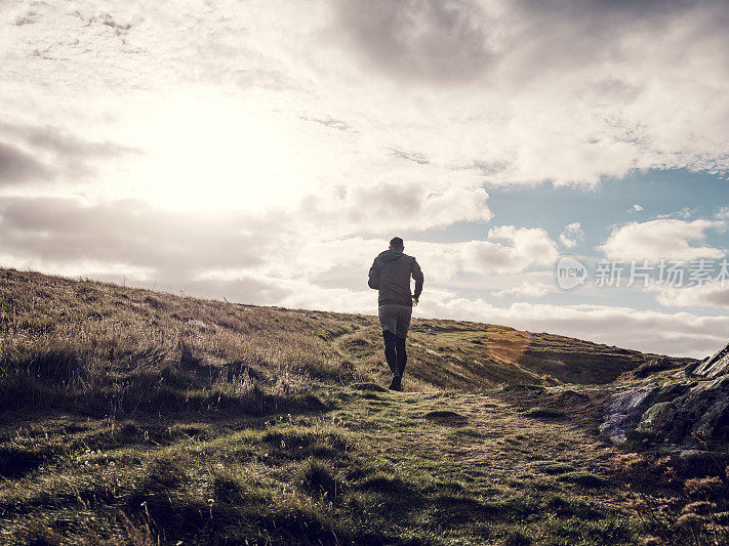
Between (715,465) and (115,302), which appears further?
(115,302)

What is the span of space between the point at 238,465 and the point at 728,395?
7.09m

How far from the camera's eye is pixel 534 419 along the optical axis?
879 centimetres

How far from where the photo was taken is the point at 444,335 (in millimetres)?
52731

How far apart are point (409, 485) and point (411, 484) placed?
1.7 inches

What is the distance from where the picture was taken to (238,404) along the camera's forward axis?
9330mm

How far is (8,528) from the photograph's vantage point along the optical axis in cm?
391

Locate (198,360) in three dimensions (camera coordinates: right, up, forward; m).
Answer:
(-4.58, -2.42, 11.77)

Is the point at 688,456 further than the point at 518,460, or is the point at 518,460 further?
the point at 518,460

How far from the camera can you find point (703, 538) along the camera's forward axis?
3593 mm

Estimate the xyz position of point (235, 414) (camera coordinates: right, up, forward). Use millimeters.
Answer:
(-2682, -2960, 8859)

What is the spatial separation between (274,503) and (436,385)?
1697 centimetres

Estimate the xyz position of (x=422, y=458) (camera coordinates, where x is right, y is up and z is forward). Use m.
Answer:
(0.93, -2.95, 6.66)

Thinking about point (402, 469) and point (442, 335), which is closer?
point (402, 469)

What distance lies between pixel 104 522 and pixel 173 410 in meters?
4.65

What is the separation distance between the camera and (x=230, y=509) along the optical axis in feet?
14.7

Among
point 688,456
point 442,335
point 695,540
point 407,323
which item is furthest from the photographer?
point 442,335

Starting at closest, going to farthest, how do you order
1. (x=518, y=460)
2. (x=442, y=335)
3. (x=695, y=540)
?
(x=695, y=540) < (x=518, y=460) < (x=442, y=335)

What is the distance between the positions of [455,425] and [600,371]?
41.5m

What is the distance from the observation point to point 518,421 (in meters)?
8.79

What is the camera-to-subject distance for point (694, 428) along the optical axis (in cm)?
606

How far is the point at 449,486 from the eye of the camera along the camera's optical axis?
551 centimetres

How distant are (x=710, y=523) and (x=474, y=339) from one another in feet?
154
